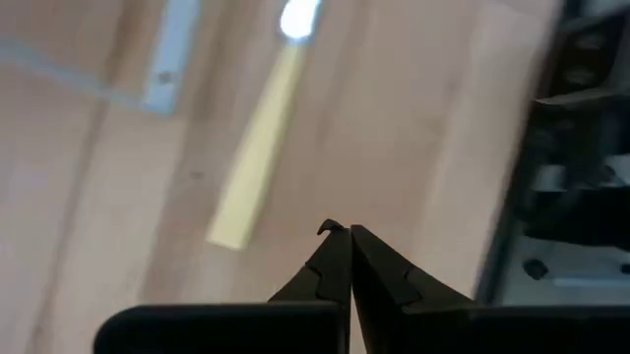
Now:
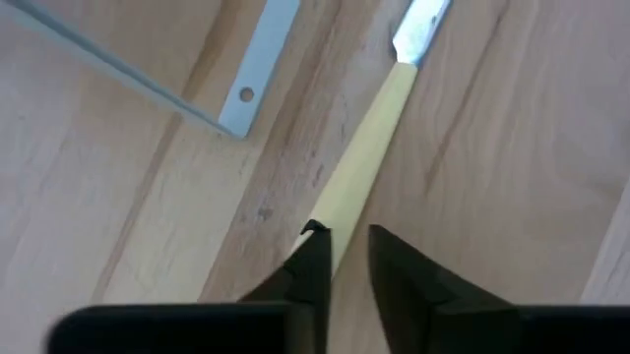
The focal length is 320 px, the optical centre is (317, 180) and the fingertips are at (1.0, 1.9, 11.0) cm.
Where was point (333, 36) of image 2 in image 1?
[231, 25]
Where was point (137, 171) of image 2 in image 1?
[73, 150]
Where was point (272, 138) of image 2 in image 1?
[194, 109]
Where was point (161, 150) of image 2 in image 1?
[93, 131]
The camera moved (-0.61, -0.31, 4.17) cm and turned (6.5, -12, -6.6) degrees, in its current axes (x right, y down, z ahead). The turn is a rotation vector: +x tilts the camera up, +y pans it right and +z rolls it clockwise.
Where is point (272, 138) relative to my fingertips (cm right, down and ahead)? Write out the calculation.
Match in image 1: (194, 109)
Lens distortion: small
With the camera's turn undone = (194, 109) rotated by (-6.5, 12, 6.6) degrees = (274, 140)
Disparity in x = 274 - 272 = 2 px, too small to triangulate
Estimated depth: about 13.5 cm
Right of the camera = (x - centre x) * depth / focal length = (272 - 317) * 13.5 / 320 = -1.9 cm
Down from the camera = (y - centre y) * depth / focal length = (138 - 180) * 13.5 / 320 = -1.8 cm
From the fingertips = (right, down, depth) - fingertips = (-1.9, -1.8, 13.5) - (1.0, 1.9, 11.0) = (-2.9, -3.7, 2.5) cm
Would closing now pinch that exact spot? no
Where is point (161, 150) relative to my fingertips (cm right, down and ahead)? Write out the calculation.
Match in image 1: (93, 131)
Lens distortion: small
With the camera's turn undone = (93, 131) rotated by (-6.5, 12, 6.6) degrees = (187, 152)
Disparity in x = 187 - 161 = 26 px
Pixels from centre = 187 - 317 = -130 px
Depth = (focal length * move right - pixels from centre * move ahead) / disparity = (320 * (-0.61) - (-130) * 4.17) / 26 = (-195.2 - (-542.1)) / 26 = 346.9 / 26 = 13.3 cm
Right of the camera = (x - centre x) * depth / focal length = (161 - 317) * 13.3 / 320 = -6.5 cm
Down from the camera = (y - centre y) * depth / focal length = (150 - 180) * 13.3 / 320 = -1.2 cm
From the fingertips = (right, down, depth) - fingertips = (-6.5, -1.2, 13.3) - (1.0, 1.9, 11.0) = (-7.5, -3.1, 2.3) cm
Would closing now pinch that exact spot? no
